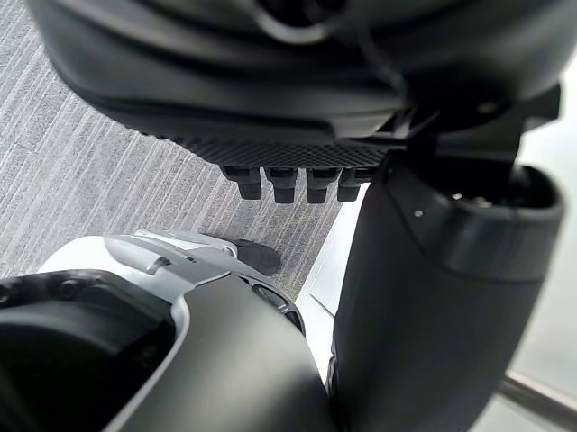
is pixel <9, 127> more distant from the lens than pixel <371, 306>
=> yes
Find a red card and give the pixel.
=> no red card in view
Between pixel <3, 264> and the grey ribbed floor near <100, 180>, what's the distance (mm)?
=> 283
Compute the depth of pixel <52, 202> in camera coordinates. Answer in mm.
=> 567
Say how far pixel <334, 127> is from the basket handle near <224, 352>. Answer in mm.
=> basket handle not found
